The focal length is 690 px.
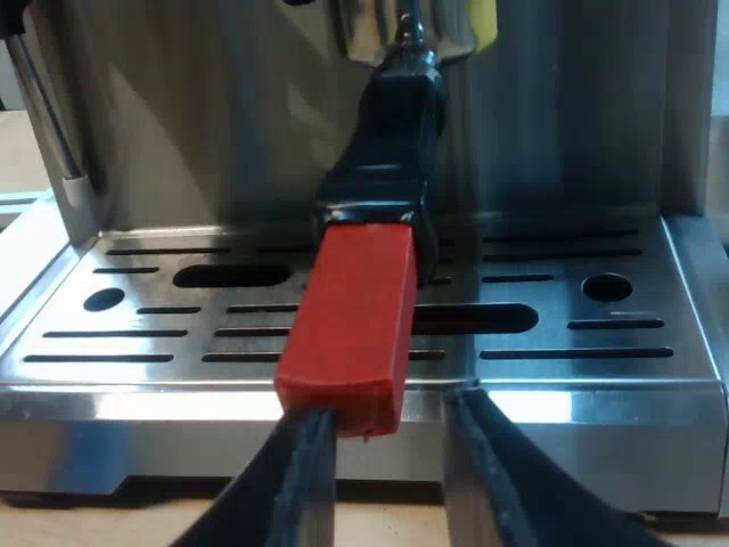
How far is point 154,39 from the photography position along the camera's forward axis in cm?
30.7

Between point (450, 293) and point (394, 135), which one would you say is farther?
point (450, 293)

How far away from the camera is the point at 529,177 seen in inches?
12.61

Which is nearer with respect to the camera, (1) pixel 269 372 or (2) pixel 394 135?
(2) pixel 394 135

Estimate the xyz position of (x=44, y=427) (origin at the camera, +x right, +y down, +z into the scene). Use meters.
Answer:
(-0.126, 0.055, 0.268)

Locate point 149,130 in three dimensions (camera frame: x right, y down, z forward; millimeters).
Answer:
(-107, -74, 333)

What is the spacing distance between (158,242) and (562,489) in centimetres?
31.2

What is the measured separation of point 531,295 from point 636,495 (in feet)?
0.274

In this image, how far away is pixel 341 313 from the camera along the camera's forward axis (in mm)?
129

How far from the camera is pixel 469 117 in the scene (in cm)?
30.8

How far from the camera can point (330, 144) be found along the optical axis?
0.325m

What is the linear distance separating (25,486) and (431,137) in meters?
0.221

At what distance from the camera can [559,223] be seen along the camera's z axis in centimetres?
32.1

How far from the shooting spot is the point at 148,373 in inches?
10.78

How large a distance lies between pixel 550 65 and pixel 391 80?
4.55 inches

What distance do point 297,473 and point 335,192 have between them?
82 millimetres

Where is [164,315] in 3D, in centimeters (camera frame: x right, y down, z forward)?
(-9.2, 1.3, 30.5)

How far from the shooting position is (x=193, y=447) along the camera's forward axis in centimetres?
26.2

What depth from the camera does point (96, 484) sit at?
277mm

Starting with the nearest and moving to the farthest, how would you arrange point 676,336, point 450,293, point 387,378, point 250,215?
point 387,378, point 676,336, point 450,293, point 250,215

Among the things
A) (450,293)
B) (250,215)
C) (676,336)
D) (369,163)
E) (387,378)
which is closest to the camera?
(387,378)

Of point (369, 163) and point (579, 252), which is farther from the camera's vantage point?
point (579, 252)

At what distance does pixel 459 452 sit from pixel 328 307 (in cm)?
4.4
